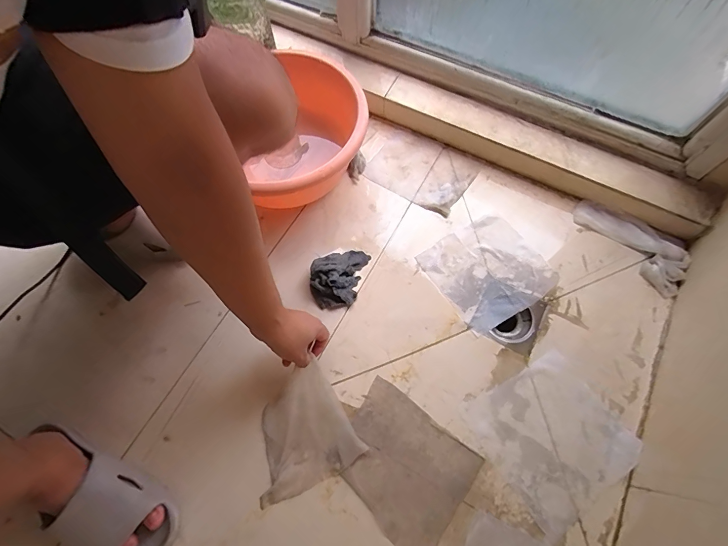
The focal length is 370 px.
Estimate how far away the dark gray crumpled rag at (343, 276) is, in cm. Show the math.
Edge pixels: (310, 264), (367, 264)
Actual span ≈ 9.4 cm
Span in the image = 367 − 310 = 57 px
Depth = focal length × actual span ÷ span in the image = 370 × 9.4 ÷ 57 = 61.0 cm
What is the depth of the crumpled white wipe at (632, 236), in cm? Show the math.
Edge pixels: (580, 201), (680, 285)
Actual span ≈ 22.2 cm
Span in the image = √((680 − 580)² + (285 − 201)²) = 131 px
Depth = focal length × actual span ÷ span in the image = 370 × 22.2 ÷ 131 = 62.7 cm
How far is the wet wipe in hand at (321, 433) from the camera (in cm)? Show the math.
Edge pixels: (260, 506), (366, 443)
Actual span ≈ 17.2 cm
Span in the image = √((366 − 260)² + (506 − 443)²) = 123 px
Depth = focal length × actual span ÷ span in the image = 370 × 17.2 ÷ 123 = 51.7 cm
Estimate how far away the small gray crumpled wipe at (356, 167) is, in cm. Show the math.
Edge pixels: (363, 154), (350, 178)
Actual span ≈ 5.3 cm
Span in the image = √((363 − 350)² + (178 − 154)²) = 27 px
Depth = focal length × actual span ÷ span in the image = 370 × 5.3 ÷ 27 = 72.6 cm
